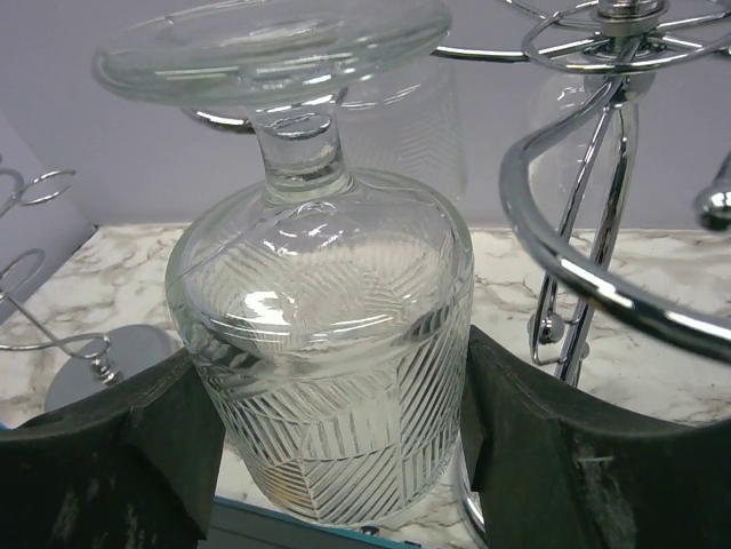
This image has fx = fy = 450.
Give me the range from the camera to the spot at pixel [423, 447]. I'd estimate 10.3 cm.
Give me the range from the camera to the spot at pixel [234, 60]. I'd estimate 6.6 cm.
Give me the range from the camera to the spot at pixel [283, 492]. I'd estimate 11.0 cm.
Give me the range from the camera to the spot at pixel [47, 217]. I'd estimate 73.9 cm.
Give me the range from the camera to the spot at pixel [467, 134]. I'd estimate 50.4 cm.
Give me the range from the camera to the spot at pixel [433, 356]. I'd estimate 8.7 cm.
